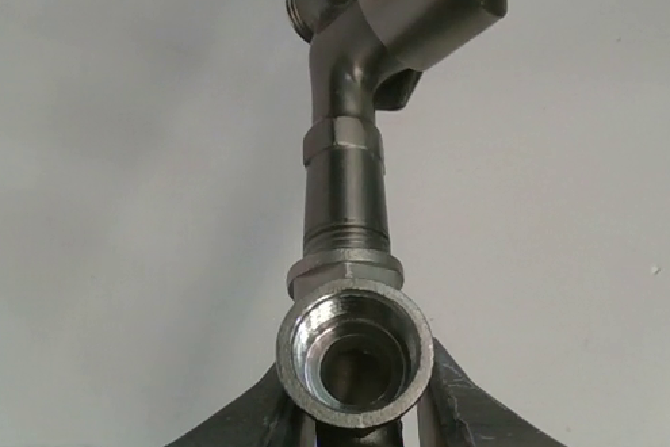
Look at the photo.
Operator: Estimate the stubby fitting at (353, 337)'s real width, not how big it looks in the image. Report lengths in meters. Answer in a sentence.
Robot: A gripper closing on the stubby fitting at (353, 337) needs an opening of about 0.03 meters.
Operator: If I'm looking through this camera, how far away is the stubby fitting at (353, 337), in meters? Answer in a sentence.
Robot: Along the camera's viewing axis, the stubby fitting at (353, 337) is 0.12 meters out.
